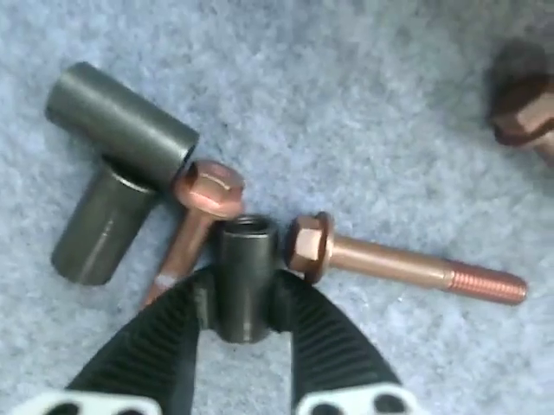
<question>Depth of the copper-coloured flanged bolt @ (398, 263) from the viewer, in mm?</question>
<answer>about 117 mm</answer>
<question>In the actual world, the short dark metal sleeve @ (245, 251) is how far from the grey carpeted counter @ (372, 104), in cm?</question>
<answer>about 5.3 cm</answer>
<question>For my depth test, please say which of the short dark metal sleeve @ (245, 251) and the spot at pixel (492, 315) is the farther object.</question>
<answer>the spot at pixel (492, 315)</answer>
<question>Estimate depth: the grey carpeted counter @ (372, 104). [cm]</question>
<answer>about 10.9 cm</answer>
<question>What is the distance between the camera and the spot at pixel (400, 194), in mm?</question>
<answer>about 116 mm</answer>
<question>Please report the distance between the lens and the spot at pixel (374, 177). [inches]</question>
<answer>about 4.5 in</answer>
